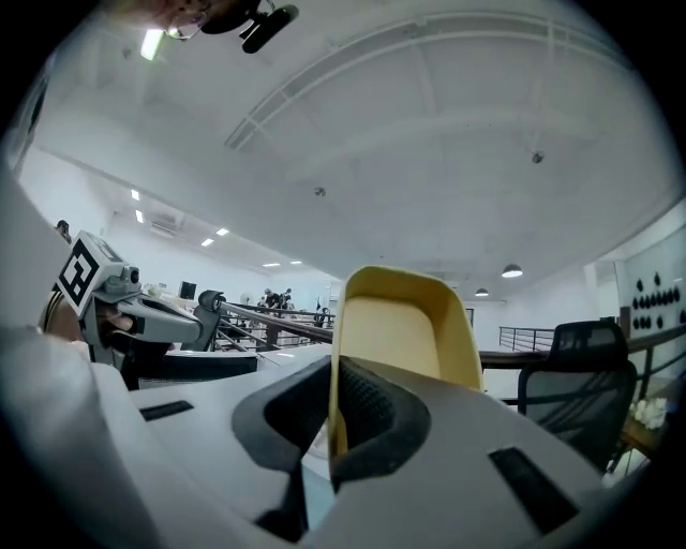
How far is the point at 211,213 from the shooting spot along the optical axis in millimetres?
1991

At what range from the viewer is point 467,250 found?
4.07m

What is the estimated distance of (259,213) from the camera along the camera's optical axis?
2.59 metres

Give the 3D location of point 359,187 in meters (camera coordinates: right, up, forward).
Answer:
(0.357, 1.719, 2.902)

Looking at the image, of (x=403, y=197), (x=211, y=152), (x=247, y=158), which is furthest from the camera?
(x=403, y=197)

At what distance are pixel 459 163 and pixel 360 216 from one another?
2302mm

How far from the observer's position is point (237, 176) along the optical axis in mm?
2138

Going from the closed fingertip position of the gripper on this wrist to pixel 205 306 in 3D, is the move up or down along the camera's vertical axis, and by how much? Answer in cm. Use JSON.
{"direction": "down", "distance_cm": 19.1}

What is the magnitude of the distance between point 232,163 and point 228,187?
0.41 m

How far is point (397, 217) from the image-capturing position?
3.56m

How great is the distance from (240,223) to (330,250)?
2.23 metres

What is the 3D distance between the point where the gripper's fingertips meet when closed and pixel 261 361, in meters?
0.36

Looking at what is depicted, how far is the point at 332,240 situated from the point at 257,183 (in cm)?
218.5

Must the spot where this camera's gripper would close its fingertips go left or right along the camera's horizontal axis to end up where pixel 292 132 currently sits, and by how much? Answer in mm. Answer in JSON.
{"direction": "left", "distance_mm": 727}

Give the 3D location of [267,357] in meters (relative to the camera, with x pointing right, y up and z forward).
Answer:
(-0.185, -0.205, 0.360)

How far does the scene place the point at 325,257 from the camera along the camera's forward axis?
158.59 inches

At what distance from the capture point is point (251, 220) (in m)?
2.50

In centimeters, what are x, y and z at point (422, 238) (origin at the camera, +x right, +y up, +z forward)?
(223.9, 101.7, 410.9)

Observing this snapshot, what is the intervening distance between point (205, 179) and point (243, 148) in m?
0.85

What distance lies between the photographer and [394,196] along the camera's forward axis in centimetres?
301.4

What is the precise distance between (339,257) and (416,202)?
7.816 feet

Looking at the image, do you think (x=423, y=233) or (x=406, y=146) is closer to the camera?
(x=406, y=146)

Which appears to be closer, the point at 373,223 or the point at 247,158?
the point at 247,158

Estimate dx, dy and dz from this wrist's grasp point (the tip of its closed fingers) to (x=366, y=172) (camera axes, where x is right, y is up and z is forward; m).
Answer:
(0.446, 1.883, 2.453)

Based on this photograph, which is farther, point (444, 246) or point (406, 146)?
point (444, 246)

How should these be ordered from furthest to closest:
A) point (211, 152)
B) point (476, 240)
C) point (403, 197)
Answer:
1. point (476, 240)
2. point (403, 197)
3. point (211, 152)

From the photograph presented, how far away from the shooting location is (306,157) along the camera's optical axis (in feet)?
7.73
